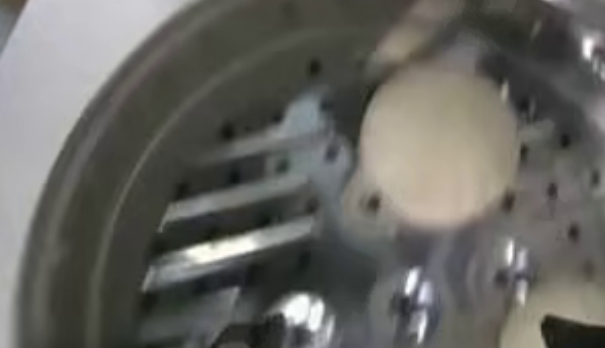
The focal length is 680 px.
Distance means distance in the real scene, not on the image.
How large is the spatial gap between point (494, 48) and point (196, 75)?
0.148m

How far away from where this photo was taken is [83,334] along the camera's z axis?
0.295 m

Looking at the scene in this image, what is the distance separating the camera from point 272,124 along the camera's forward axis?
33.7cm

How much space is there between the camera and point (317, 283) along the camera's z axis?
322 mm

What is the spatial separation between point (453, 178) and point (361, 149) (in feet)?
0.161

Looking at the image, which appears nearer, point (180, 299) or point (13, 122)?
point (180, 299)

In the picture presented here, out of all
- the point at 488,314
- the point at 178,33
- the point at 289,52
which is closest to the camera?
the point at 178,33

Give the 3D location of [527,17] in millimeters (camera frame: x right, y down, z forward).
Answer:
(104, -72, 305)

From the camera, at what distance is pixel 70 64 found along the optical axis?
504 mm

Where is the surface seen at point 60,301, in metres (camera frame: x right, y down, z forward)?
(-0.091, 0.049, 0.273)

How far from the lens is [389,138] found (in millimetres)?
299

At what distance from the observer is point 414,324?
0.318 meters

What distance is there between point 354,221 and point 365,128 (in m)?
0.046

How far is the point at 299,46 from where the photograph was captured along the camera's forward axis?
13.53 inches

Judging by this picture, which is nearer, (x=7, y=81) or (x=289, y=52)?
(x=289, y=52)

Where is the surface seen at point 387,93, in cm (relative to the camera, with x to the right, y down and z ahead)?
(3.9, -3.6, 30.8)

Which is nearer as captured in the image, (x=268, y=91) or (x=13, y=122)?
(x=268, y=91)

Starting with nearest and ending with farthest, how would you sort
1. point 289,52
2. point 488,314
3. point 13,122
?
point 488,314
point 289,52
point 13,122

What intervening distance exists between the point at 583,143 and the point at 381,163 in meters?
0.109

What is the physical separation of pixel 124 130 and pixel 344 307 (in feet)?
0.413

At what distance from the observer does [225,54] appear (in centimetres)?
31.4

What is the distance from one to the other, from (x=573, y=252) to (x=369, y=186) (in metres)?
0.105

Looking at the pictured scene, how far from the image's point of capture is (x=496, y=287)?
0.320 meters
